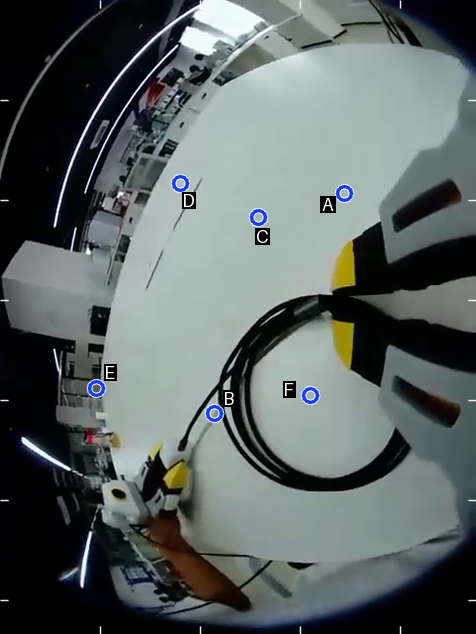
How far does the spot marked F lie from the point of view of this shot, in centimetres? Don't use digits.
thirteen centimetres
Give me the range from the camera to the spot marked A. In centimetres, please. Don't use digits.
thirteen centimetres
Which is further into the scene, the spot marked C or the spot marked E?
the spot marked E
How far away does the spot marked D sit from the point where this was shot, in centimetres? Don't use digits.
forty-seven centimetres
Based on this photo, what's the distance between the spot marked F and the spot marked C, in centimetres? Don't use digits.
eighteen centimetres
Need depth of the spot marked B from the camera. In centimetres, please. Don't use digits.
twenty-one centimetres
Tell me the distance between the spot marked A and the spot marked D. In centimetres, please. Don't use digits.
forty-seven centimetres
